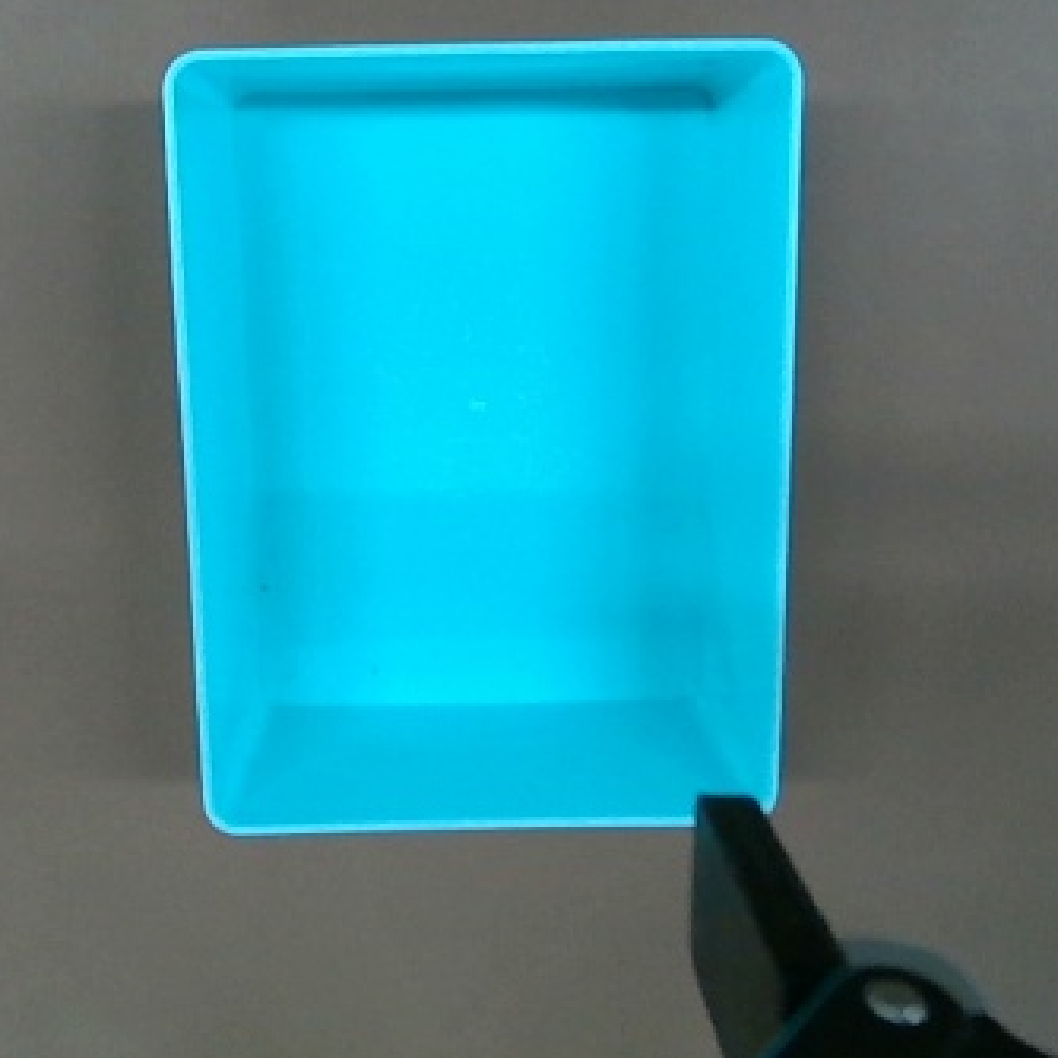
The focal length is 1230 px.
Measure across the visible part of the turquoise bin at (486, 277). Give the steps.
Real span ≈ 24.7 cm
Opposite edges: (185, 442), (790, 430)
Span in the image = √((790 - 185)² + (442 - 430)²) = 605 px
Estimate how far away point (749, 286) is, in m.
0.532
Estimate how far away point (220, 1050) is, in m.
0.633
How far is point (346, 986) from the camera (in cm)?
62.7
